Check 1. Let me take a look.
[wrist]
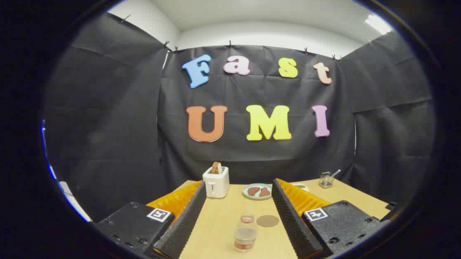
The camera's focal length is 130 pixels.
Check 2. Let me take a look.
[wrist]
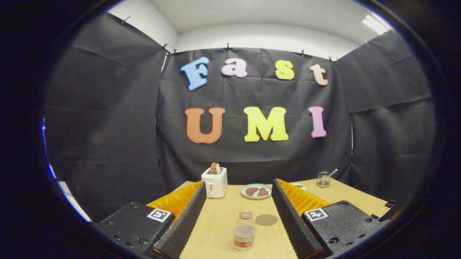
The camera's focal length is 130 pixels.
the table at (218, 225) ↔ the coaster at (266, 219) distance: 21.4 centimetres
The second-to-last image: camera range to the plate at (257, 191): 73.2 centimetres
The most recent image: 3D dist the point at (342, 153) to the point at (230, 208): 109.2 centimetres
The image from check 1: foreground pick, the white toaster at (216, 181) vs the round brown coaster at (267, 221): the round brown coaster
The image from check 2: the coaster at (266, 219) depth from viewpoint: 44.0 centimetres
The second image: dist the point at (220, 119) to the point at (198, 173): 50.3 centimetres
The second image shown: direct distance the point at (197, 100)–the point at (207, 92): 11.0 centimetres
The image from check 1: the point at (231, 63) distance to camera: 101.3 centimetres
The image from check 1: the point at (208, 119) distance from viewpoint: 97.9 centimetres
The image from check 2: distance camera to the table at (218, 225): 41.1 centimetres
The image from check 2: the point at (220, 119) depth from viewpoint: 99.2 centimetres
